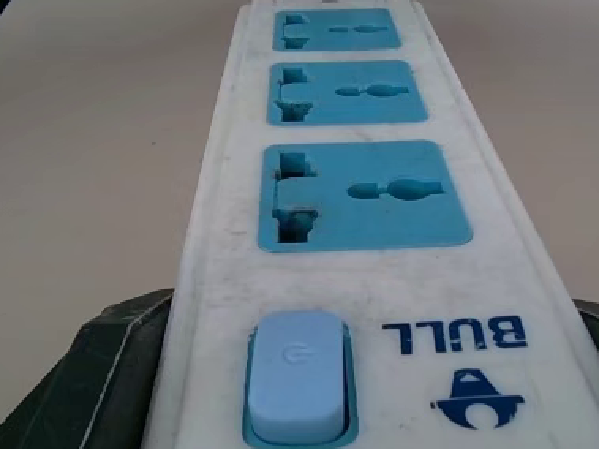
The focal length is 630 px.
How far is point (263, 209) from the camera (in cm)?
9.8
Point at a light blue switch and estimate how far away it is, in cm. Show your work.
Position in the image: (296, 399)
Opposite edges: (297, 312), (297, 445)
Apparent size = 445 − 312 = 133 px
True size ≈ 1.5 cm
Depth = focal length × true size ÷ apparent size = 630 × 1.5 ÷ 133 = 7.1 cm
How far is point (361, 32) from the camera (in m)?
0.161
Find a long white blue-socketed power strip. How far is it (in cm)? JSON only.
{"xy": [388, 402], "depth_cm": 6.8}
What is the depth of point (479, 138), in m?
0.116
